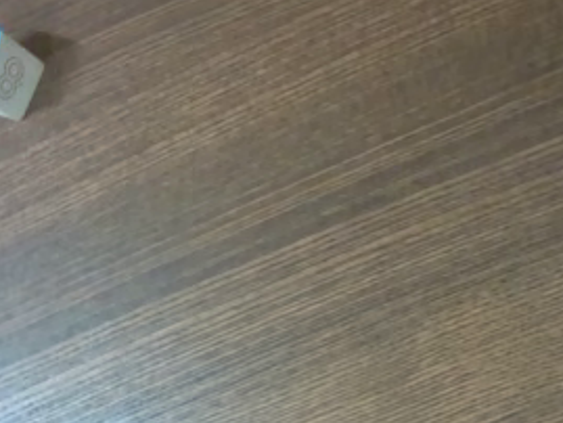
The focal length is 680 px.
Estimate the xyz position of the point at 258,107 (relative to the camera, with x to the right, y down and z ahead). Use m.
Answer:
(-0.008, -0.045, 0.307)

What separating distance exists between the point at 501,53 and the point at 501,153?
0.045 meters

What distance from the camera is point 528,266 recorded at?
0.252m

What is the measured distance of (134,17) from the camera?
33.9 centimetres

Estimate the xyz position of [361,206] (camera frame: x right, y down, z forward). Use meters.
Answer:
(0.034, -0.002, 0.279)

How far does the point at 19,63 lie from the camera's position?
330mm

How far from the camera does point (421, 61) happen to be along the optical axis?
0.952ft

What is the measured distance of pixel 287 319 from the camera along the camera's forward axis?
10.82 inches

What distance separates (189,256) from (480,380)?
13.1 cm

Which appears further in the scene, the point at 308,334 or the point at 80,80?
the point at 80,80

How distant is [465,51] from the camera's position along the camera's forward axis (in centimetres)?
28.5

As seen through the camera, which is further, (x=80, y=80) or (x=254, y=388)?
(x=80, y=80)

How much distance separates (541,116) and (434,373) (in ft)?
0.370

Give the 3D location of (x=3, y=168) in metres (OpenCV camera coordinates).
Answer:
(-0.125, -0.018, 0.336)

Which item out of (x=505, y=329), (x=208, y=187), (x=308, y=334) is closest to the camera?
(x=505, y=329)

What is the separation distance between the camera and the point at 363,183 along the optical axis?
0.926ft

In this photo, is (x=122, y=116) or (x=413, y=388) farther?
(x=122, y=116)

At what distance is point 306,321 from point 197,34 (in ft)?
0.470

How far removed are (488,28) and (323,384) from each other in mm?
164

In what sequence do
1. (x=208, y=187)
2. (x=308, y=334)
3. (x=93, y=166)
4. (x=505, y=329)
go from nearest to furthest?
(x=505, y=329), (x=308, y=334), (x=208, y=187), (x=93, y=166)

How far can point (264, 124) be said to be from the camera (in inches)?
11.94

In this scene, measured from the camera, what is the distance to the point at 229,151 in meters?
0.305

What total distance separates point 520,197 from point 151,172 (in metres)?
0.159
